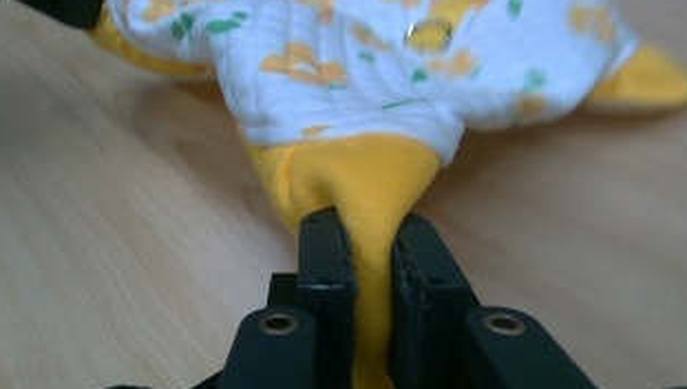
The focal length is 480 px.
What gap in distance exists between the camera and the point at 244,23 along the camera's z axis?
0.18 m

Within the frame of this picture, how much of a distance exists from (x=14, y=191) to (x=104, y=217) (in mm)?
63

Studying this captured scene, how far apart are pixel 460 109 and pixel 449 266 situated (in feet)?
0.38

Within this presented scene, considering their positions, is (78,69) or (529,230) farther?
(78,69)

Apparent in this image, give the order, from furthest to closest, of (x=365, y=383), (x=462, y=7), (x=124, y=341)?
(x=462, y=7) > (x=124, y=341) > (x=365, y=383)

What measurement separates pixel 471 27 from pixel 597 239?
104 mm

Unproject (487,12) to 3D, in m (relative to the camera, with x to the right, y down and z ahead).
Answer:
(0.063, -0.080, 0.220)

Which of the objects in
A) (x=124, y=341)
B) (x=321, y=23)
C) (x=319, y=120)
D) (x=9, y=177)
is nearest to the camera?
(x=319, y=120)

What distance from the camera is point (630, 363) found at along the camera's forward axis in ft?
0.51

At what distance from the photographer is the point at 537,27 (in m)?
0.21

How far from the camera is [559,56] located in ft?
0.67

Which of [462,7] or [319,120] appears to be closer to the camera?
[319,120]

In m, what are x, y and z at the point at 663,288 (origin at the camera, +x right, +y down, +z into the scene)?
(0.112, 0.033, 0.172)

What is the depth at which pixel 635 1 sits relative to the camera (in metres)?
0.29

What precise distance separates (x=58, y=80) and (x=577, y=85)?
301 millimetres

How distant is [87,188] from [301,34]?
0.14 meters

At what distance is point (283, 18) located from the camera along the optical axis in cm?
19.0

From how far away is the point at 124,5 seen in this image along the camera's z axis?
20.9 centimetres

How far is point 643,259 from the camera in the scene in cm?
18.0

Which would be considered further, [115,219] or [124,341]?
[115,219]

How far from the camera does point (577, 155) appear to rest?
8.54 inches

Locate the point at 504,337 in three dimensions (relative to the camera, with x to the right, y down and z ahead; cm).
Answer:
(2.2, 2.0, 6.6)

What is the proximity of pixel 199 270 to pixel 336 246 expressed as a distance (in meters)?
0.12
